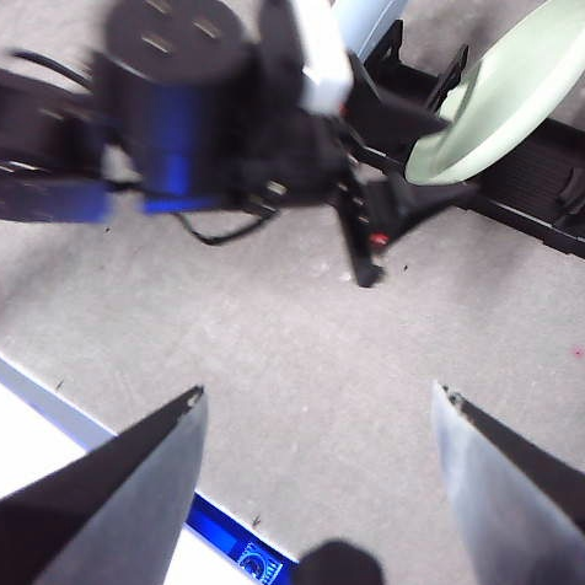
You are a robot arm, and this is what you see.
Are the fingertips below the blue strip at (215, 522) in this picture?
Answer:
No.
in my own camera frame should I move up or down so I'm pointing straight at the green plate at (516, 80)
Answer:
Head up to aim at the green plate at (516, 80).
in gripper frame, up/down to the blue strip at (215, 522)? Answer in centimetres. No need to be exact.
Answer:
Moving 26cm down aligns it.
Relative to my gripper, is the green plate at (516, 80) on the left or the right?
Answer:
Looks like right.
